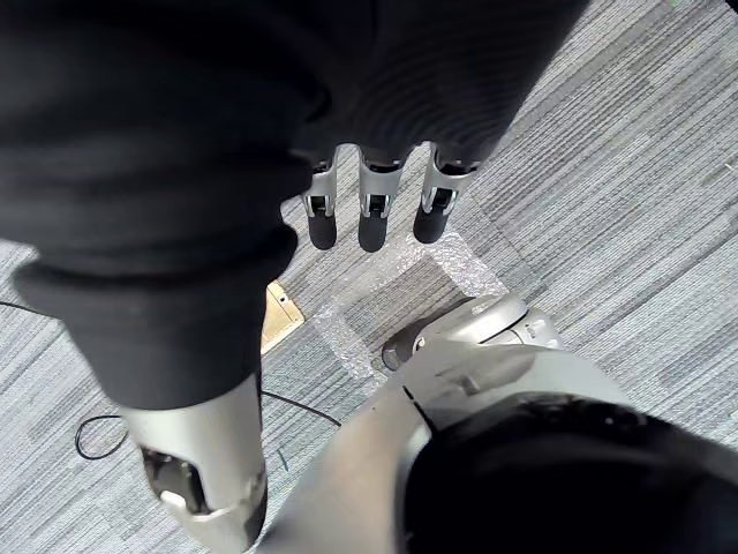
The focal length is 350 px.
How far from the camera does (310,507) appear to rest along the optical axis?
8.8 cm

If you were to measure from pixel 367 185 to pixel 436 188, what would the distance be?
0.03 m

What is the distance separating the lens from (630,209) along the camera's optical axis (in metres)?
0.54

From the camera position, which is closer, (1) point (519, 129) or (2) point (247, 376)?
(2) point (247, 376)

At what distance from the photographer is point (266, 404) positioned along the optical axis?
608mm

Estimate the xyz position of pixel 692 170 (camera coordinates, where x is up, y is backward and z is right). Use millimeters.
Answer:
(186, -531, 512)

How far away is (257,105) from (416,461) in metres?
0.09

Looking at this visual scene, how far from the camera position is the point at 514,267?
1.834 ft

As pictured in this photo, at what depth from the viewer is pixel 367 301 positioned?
583 millimetres

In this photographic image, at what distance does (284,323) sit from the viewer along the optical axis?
59.9cm

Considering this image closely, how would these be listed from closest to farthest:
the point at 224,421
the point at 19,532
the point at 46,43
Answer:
the point at 46,43, the point at 224,421, the point at 19,532

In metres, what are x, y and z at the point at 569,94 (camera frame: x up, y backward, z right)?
(0.309, -0.546, 0.327)

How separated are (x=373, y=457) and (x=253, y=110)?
0.09 meters

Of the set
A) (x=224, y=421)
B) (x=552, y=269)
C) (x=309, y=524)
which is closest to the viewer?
(x=224, y=421)

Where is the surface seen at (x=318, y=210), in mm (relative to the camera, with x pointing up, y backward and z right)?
(36, -155, -19)

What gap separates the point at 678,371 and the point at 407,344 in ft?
1.39

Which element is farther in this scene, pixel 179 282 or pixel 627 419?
pixel 627 419

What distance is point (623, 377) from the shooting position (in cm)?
54.7

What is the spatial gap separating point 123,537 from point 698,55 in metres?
1.29

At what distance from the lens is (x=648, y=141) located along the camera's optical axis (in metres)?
0.54

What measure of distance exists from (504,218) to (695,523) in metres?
0.54

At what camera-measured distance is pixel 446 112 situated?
0.230 feet

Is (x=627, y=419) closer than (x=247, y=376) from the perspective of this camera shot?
No
